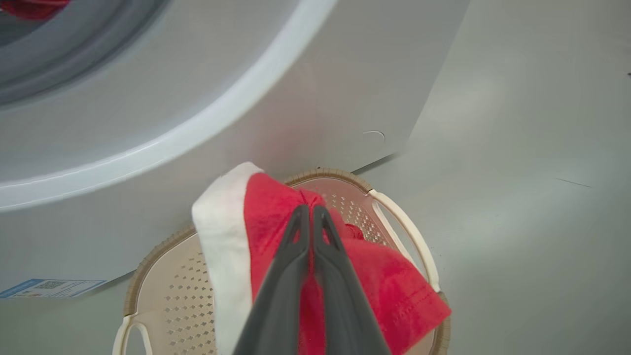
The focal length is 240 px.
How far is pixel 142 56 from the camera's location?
0.153m

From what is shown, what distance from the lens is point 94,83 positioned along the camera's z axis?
15.5 centimetres

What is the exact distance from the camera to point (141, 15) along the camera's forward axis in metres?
0.136

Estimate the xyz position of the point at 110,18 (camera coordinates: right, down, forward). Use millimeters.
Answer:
(-120, -99, 132)

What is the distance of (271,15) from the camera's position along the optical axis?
15.0cm

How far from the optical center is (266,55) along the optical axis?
0.575 feet

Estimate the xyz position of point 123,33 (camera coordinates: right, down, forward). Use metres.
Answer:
(-0.118, -0.096, 0.141)

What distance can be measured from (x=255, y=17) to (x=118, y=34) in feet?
0.278

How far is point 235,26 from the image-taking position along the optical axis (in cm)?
15.2

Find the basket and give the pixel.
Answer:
[162,295]

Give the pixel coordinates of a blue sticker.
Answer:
(49,288)

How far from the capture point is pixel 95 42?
0.138 metres

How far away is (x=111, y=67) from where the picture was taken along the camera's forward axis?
152 mm
